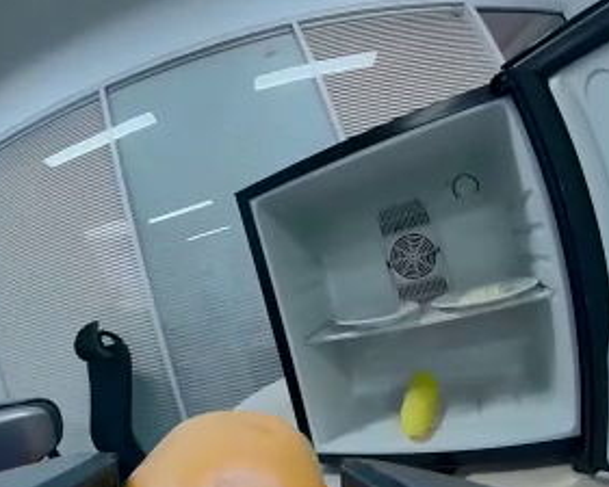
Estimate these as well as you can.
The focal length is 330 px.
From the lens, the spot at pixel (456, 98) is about 39.4 cm away.
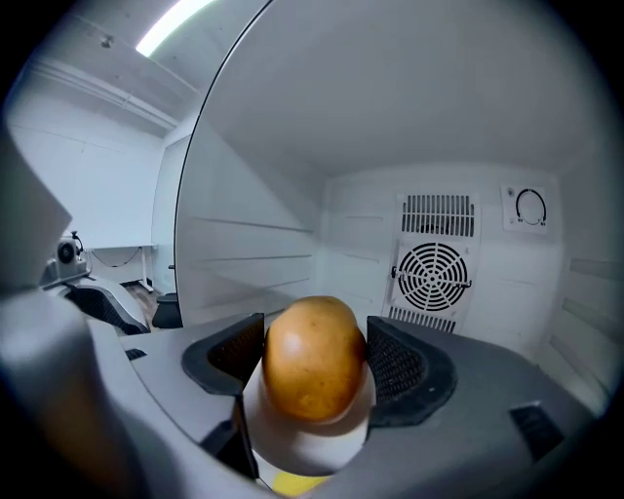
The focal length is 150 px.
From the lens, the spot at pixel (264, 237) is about 17.4 cm away.
